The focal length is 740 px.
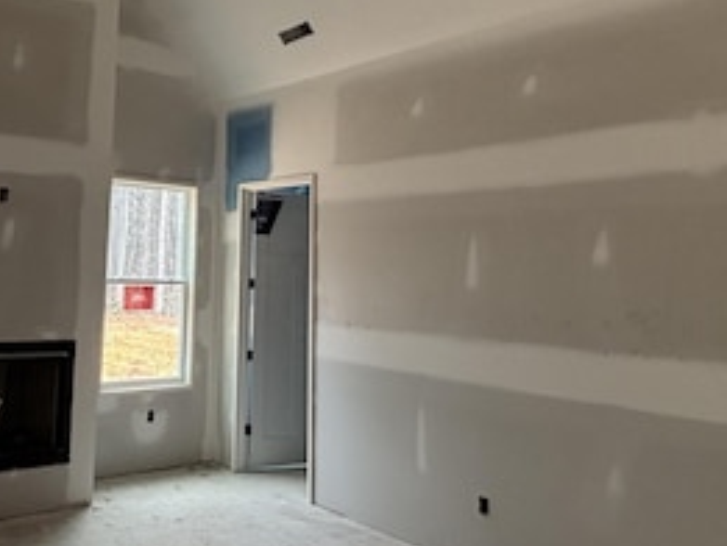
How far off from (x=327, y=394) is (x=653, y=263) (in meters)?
2.32

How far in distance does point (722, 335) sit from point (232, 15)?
3.67 metres

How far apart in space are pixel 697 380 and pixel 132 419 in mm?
3765

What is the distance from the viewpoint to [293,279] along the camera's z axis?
6219 mm

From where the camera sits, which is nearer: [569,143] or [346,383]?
[569,143]

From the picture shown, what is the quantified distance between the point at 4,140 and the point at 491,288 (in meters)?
3.08

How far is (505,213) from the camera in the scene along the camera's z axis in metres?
4.30

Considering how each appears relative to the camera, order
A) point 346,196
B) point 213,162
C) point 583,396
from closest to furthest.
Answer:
point 583,396, point 346,196, point 213,162

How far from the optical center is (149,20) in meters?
5.59

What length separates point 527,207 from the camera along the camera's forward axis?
4.21 m

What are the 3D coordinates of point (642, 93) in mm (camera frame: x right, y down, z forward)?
(1293, -900, 3813)

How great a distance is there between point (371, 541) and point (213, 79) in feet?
11.9

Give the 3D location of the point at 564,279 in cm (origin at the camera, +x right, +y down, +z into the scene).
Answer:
(96, -1, 409)

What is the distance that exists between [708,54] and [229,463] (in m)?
4.31

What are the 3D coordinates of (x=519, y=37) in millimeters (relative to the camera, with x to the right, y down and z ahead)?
(835, -1341, 4237)

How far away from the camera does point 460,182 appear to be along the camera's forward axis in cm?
449

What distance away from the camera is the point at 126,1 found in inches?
215

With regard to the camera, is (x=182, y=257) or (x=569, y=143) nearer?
(x=569, y=143)

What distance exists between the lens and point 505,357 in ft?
14.1

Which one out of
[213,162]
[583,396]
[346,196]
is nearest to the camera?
[583,396]

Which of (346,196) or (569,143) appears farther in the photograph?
(346,196)

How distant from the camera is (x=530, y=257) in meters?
4.21

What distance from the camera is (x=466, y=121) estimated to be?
4.46 meters
